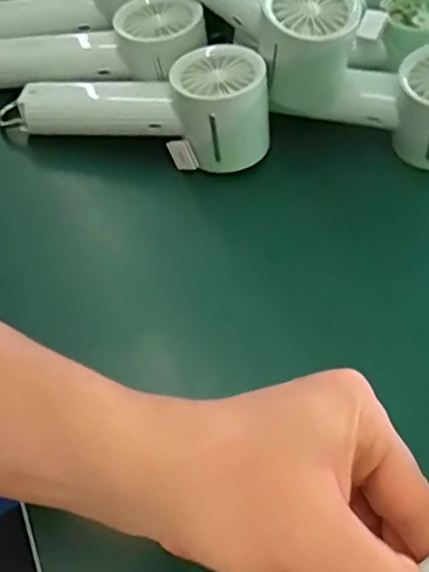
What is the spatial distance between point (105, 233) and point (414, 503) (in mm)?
310

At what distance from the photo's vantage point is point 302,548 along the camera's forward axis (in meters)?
0.18

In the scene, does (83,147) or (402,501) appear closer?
(402,501)

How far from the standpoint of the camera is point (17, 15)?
511 millimetres

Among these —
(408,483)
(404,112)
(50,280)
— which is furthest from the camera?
(50,280)

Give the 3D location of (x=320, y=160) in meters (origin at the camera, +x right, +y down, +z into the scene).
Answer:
(0.078, -0.092, 0.447)

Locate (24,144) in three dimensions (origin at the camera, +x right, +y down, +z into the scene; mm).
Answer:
(-139, -103, 461)

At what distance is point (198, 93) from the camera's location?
392 millimetres

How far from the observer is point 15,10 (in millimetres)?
511

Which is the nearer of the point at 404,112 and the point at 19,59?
the point at 404,112

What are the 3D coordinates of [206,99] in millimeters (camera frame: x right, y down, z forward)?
(-4, -117, 386)

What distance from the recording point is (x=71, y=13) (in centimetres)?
49.6

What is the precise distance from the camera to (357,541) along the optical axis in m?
0.18

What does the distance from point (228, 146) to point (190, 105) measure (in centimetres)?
3.7

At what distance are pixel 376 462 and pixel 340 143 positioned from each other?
0.964ft

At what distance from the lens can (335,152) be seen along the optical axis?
17.71 inches

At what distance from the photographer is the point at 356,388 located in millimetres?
218

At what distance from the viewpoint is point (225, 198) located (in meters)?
0.44

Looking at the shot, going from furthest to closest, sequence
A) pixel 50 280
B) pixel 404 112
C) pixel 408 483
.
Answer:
pixel 50 280 > pixel 404 112 > pixel 408 483

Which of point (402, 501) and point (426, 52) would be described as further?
point (426, 52)

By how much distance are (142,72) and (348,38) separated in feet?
0.47

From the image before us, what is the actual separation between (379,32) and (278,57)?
0.348ft

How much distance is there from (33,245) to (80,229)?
4.1 cm
